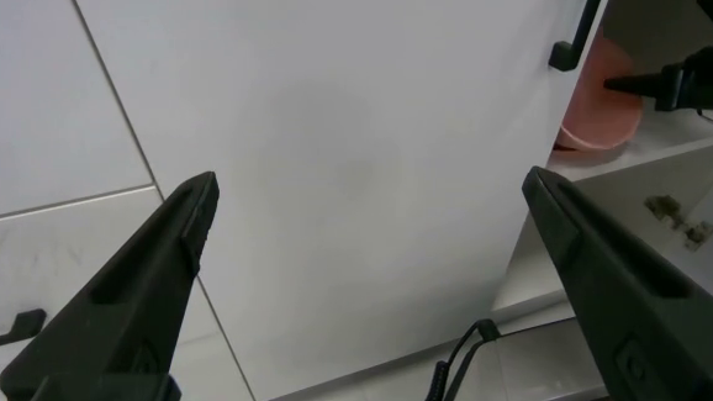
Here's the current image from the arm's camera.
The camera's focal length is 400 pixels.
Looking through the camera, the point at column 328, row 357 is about 0.544 meters away.
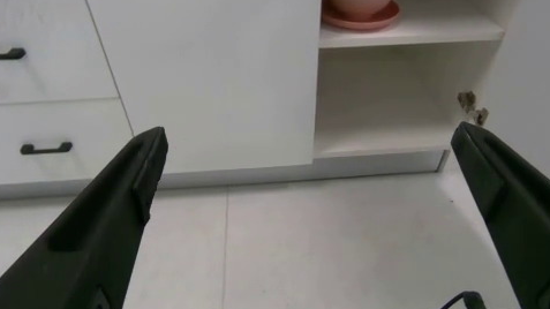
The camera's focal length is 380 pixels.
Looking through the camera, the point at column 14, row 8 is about 0.623 meters away.
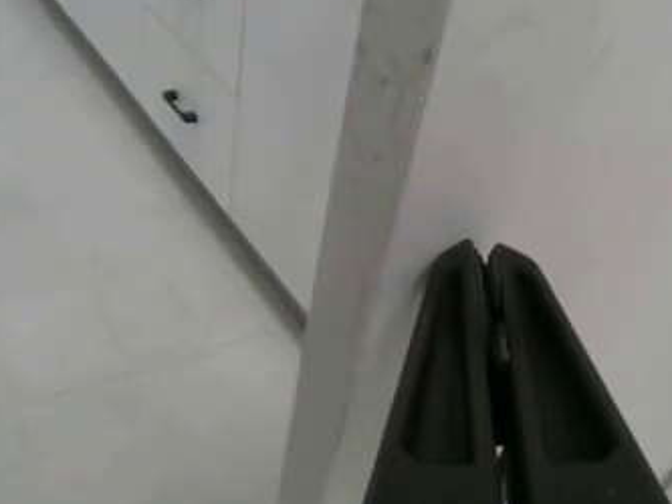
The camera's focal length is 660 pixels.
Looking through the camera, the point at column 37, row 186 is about 1.192 meters away.
